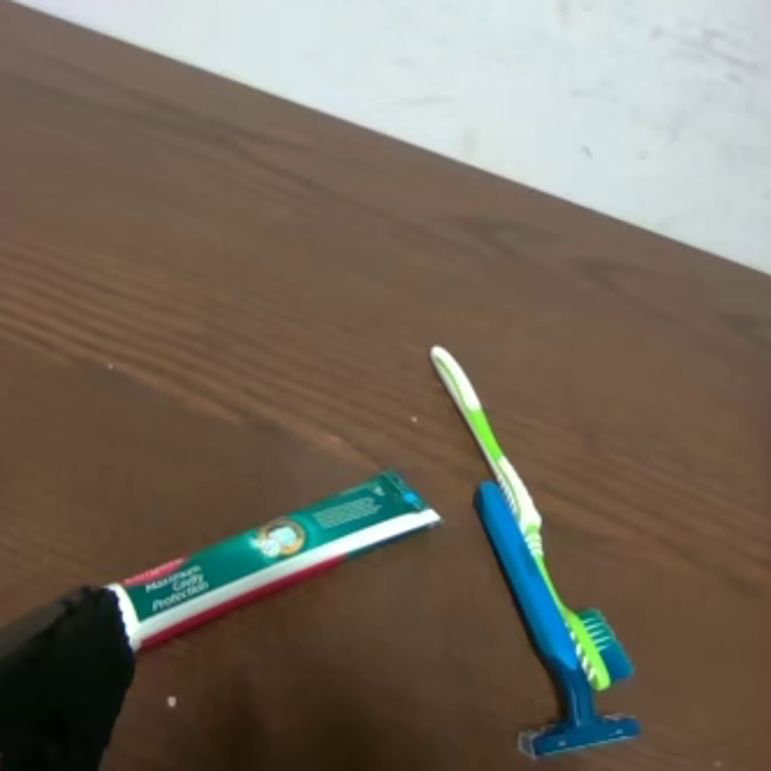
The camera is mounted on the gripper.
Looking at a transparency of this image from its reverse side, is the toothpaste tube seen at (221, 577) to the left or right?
right
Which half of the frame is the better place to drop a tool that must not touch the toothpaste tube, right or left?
right
